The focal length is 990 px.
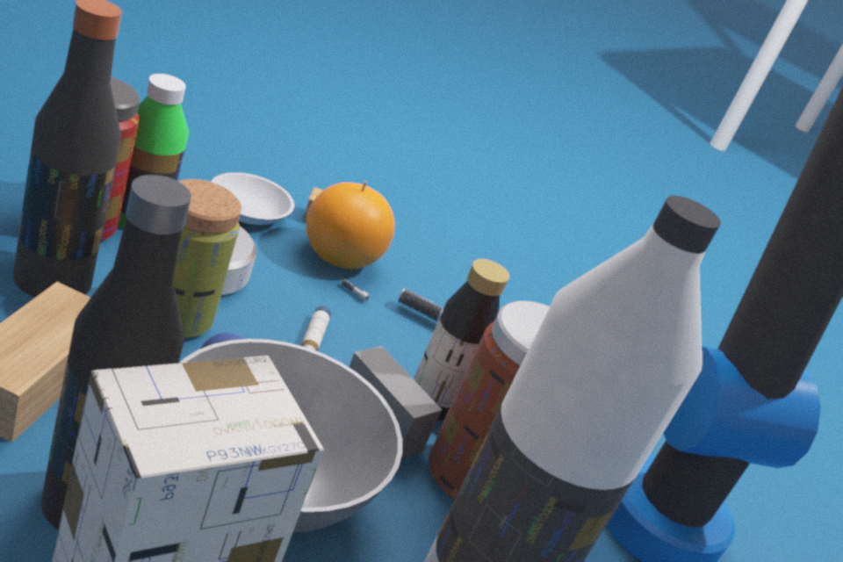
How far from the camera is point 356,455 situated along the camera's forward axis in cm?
70.0

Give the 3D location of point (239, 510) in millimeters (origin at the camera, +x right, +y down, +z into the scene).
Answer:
(-85, 108, 462)

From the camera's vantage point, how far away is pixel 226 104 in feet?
3.812

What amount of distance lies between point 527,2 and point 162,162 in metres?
1.362

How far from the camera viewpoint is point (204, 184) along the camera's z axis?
754 mm

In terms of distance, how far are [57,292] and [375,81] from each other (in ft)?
2.484

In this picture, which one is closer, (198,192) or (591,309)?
(591,309)

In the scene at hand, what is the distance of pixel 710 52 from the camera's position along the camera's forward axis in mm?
2224

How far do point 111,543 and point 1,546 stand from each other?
0.563 feet

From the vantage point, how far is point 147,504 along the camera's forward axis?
16.80 inches

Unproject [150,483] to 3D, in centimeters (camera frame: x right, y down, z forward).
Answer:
(-11.5, 8.6, 42.0)

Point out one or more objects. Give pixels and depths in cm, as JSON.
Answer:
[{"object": "marker", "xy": [316, 328], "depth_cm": 82.6}, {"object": "bolt", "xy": [356, 291], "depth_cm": 91.0}]

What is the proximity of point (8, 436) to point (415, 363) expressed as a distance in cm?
34.4

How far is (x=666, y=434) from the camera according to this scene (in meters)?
0.721

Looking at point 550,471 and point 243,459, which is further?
point 550,471

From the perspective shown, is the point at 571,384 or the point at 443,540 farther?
the point at 443,540

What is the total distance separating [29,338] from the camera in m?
0.664

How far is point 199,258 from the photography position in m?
0.734
